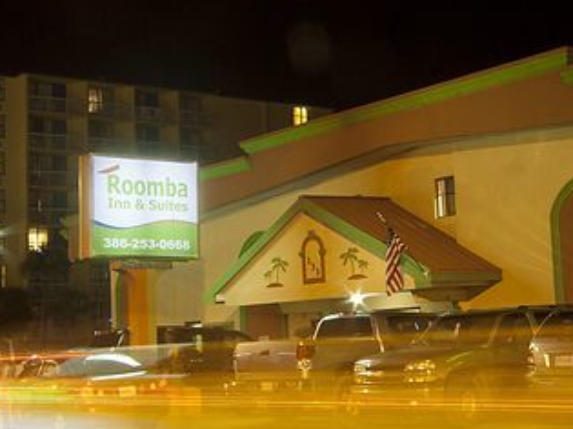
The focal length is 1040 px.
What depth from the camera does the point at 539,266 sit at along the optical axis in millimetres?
25283

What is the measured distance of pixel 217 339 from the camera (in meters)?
26.2

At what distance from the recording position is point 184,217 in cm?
3676

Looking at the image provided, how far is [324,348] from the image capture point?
67.5ft

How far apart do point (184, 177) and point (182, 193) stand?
65 centimetres

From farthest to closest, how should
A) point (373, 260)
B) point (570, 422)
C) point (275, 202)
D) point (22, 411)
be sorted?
point (275, 202)
point (373, 260)
point (22, 411)
point (570, 422)

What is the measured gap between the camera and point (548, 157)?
25315 millimetres

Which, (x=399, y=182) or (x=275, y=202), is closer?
(x=399, y=182)

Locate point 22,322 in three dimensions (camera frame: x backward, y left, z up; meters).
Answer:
(-76.36, 19.08, -7.91)

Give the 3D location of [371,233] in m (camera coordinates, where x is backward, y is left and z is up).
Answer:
(-27.44, -2.28, -0.52)

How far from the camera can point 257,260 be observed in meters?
32.4

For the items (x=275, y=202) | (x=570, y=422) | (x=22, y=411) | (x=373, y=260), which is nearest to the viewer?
(x=570, y=422)

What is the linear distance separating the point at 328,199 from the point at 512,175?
561 centimetres

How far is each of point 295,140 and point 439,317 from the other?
15.9 meters

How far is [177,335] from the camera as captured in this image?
29612mm

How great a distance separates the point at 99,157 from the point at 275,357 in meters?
16.5

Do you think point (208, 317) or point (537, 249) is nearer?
point (537, 249)

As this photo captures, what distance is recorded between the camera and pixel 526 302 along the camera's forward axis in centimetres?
2583

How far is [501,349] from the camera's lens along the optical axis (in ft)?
58.8

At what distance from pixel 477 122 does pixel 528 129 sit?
5.68 ft

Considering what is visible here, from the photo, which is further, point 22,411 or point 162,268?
point 162,268

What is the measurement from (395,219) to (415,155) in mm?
2155

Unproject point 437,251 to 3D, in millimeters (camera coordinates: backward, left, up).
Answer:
(-26486, -3881, -965)
